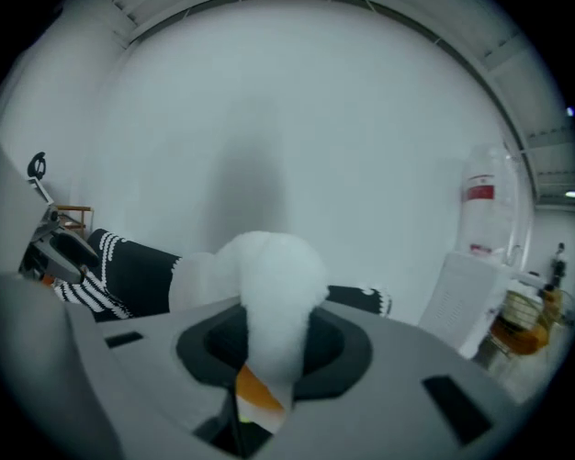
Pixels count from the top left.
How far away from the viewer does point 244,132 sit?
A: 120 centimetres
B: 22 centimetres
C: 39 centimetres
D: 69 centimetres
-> C: 39 centimetres
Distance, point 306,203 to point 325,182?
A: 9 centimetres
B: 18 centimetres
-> A: 9 centimetres
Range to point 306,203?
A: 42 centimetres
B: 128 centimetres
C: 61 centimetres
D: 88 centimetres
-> A: 42 centimetres
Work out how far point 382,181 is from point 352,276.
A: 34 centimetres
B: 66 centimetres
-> A: 34 centimetres
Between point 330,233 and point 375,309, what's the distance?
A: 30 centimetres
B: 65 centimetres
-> A: 30 centimetres
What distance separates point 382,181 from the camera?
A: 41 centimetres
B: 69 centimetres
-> A: 41 centimetres
